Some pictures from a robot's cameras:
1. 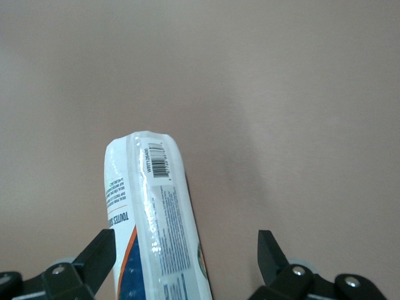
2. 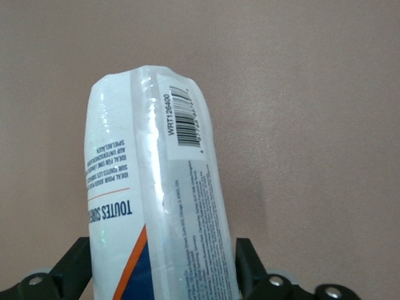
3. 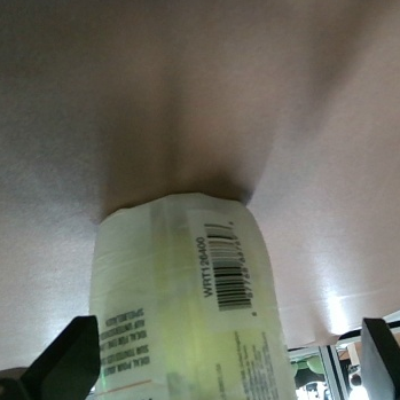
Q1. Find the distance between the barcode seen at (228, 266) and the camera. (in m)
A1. The barcode seen at (228, 266) sits about 0.156 meters away.

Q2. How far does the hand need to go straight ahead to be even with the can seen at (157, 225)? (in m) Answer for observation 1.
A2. Looks like 0.008 meters.

